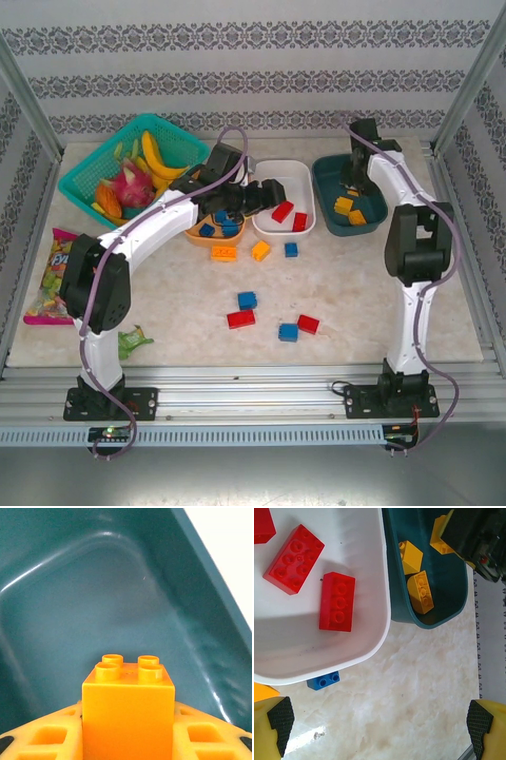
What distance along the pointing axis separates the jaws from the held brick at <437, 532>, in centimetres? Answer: ~24.5 cm
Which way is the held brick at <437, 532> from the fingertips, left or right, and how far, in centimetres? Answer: 7.4 cm right
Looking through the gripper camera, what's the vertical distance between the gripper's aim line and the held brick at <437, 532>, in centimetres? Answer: 5.7 cm up
